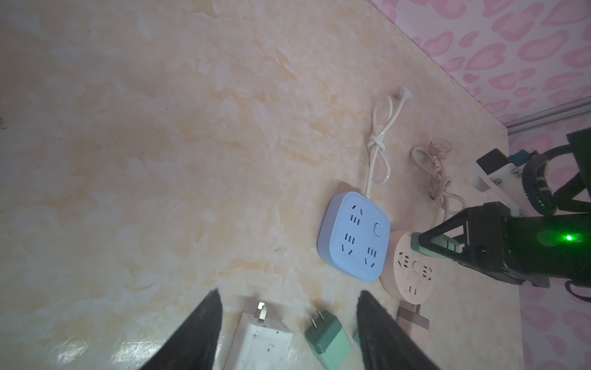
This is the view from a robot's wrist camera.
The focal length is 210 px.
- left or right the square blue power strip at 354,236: Right.
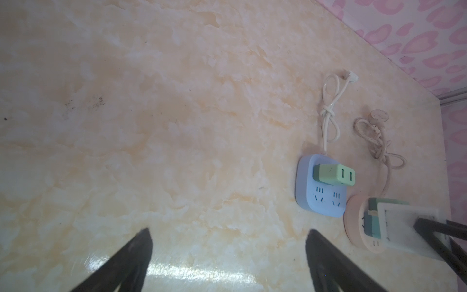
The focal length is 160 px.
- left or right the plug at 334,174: Right.
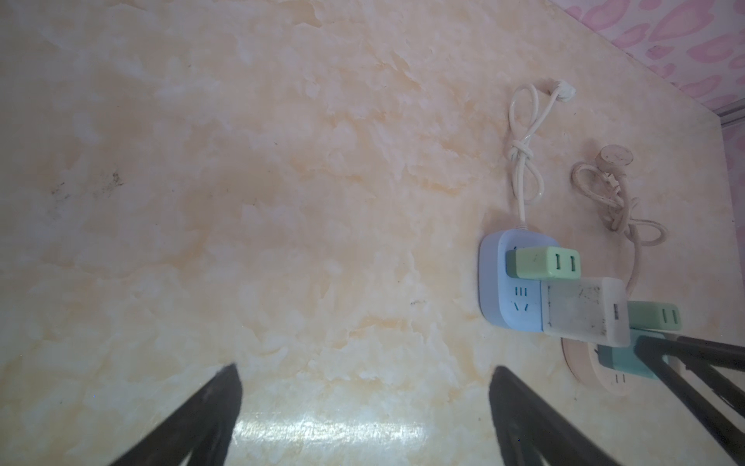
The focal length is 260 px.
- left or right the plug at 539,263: Right.
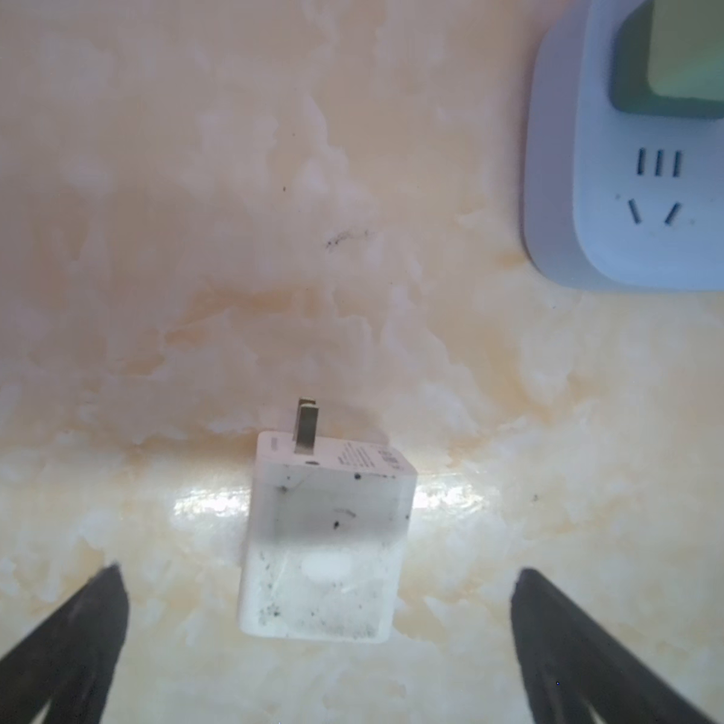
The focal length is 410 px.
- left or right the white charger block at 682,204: Right.
